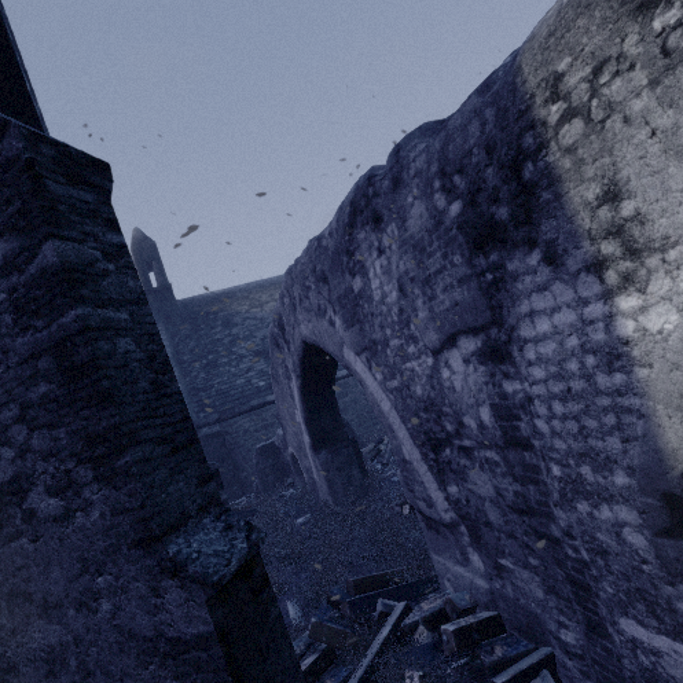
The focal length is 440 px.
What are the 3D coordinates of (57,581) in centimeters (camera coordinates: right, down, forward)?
(-174, 147, 254)

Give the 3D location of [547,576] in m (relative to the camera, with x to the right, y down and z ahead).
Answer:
(1.52, 1.76, 3.36)

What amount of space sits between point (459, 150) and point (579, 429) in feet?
5.93

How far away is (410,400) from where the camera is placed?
4.37 m

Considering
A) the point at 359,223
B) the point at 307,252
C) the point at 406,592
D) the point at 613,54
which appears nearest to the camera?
the point at 613,54

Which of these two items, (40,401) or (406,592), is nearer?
(40,401)

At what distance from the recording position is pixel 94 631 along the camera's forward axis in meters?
2.47

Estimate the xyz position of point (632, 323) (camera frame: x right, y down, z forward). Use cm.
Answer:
(133, -8, 212)

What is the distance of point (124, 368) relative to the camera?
259 cm

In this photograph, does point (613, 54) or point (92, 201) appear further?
point (92, 201)

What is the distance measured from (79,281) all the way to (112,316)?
0.28m

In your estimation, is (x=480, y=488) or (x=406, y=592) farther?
(x=406, y=592)

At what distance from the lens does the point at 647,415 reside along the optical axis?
2170 millimetres

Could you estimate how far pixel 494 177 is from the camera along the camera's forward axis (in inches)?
103

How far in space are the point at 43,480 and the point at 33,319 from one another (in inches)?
38.9

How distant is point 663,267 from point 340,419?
26.4ft

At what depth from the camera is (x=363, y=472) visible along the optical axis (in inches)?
402

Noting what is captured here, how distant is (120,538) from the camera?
2.43 m

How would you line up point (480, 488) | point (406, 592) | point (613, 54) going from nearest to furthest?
point (613, 54) → point (480, 488) → point (406, 592)

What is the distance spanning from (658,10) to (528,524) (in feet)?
9.99

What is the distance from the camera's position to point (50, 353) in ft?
8.25

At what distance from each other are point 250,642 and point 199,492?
907 mm

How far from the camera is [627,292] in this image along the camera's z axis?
2.11m
